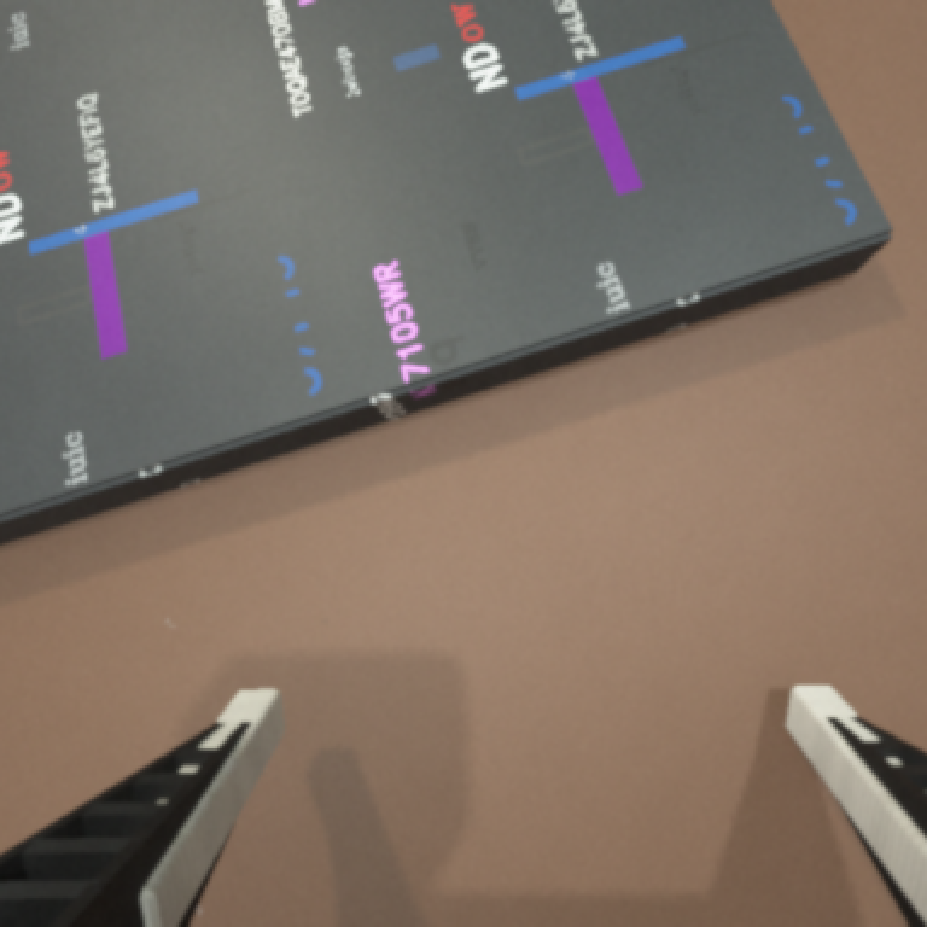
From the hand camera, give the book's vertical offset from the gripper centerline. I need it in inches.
3.1 inches up

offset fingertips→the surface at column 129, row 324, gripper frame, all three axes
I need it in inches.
3.0 inches to the left, 2.4 inches up, 1.2 inches forward

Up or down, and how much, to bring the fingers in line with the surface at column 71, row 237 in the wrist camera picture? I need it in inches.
3.0 inches up

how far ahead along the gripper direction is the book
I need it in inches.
1.4 inches

